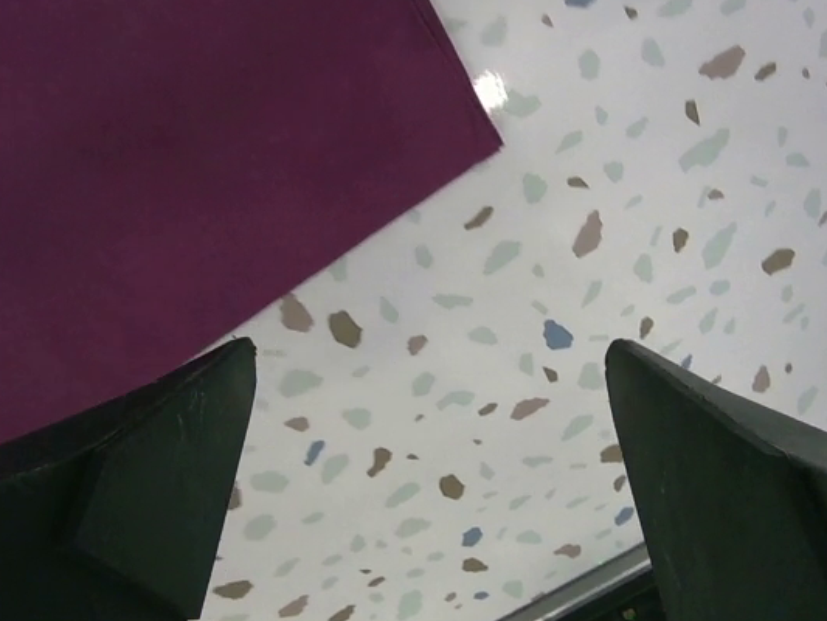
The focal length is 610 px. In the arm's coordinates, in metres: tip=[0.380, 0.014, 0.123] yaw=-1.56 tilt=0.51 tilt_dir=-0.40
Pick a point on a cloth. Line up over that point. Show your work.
Cloth: at (191, 93)
Going straight down, the gripper lands at: (375, 221)
Offset right in the picture ≈ -0.061 m
Offset up in the picture ≈ 0.052 m
Picture right, in the arm's axes = (cos(yaw), sin(yaw)) = (cos(-1.56), sin(-1.56)) = (0.011, -1.000)
Picture up, in the arm's axes = (-sin(yaw), cos(yaw)) = (1.000, 0.011)
Move = offset right × picture right + offset up × picture up = -0.061 × (0.011, -1.000) + 0.052 × (1.000, 0.011) = (0.051, 0.062) m
Goal = tip + move = (0.380, 0.014) + (0.051, 0.062) = (0.431, 0.076) m
Distance to move = √(0.051² + 0.062²) = 0.080 m
Lined up to begin with (within 0.02 m)? 0.080 ≥ 0.02, so no
